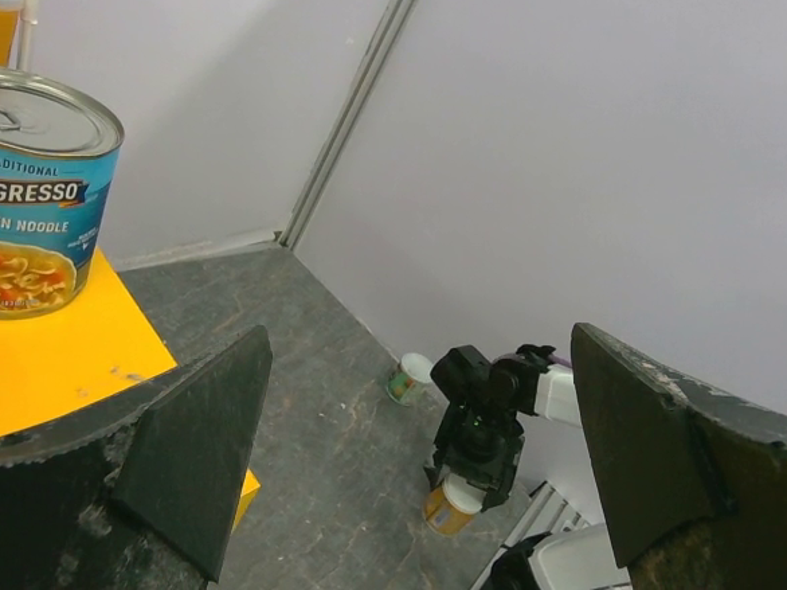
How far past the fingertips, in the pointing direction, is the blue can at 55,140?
139 mm.
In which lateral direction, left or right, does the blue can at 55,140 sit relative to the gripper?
Left.
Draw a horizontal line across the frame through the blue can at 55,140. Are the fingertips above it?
No.
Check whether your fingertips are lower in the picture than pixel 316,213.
Yes.
